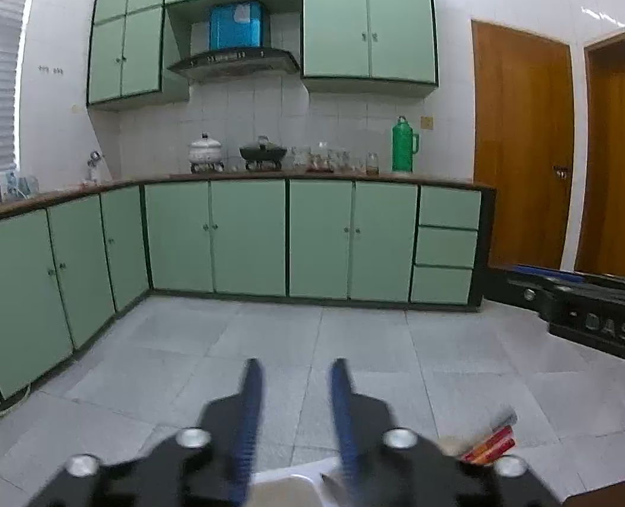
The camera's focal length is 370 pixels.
depth order the surface at x=383, y=142 vs the surface at x=70, y=373 - farther	the surface at x=383, y=142
depth order the surface at x=91, y=369 vs the surface at x=156, y=326 - farther	the surface at x=156, y=326
depth order the surface at x=6, y=229 vs the surface at x=329, y=292 - farther	the surface at x=329, y=292
lens-to-surface at x=246, y=304 distance	2.23 meters
